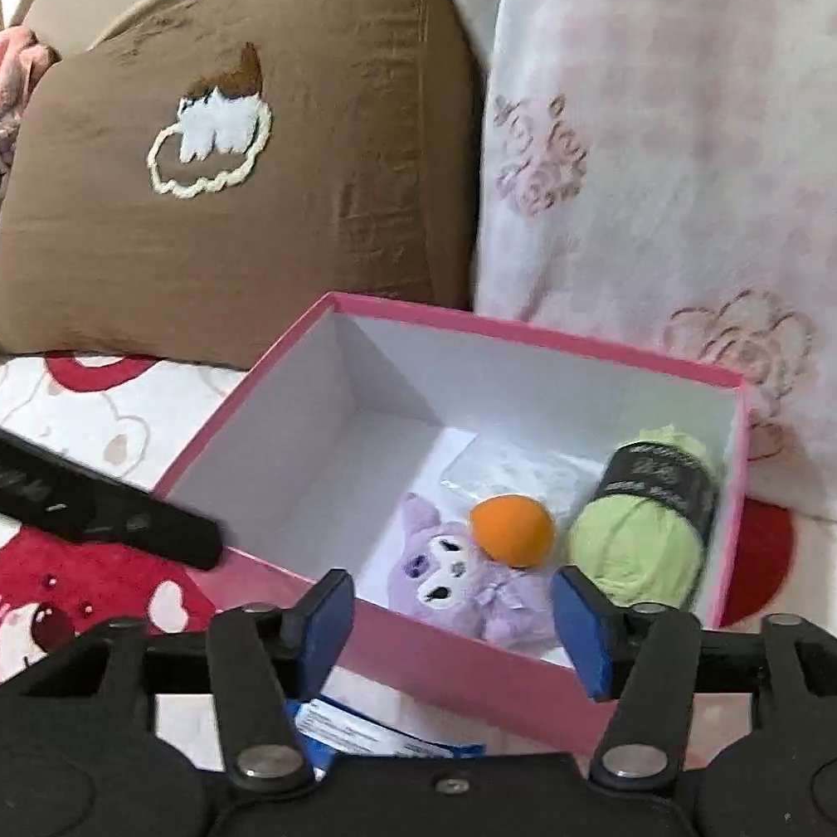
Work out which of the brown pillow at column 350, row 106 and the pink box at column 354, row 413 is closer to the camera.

the brown pillow

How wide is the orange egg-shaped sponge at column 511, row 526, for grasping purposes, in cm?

about 4.7 cm

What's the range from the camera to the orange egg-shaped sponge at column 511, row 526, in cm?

about 34.1 cm

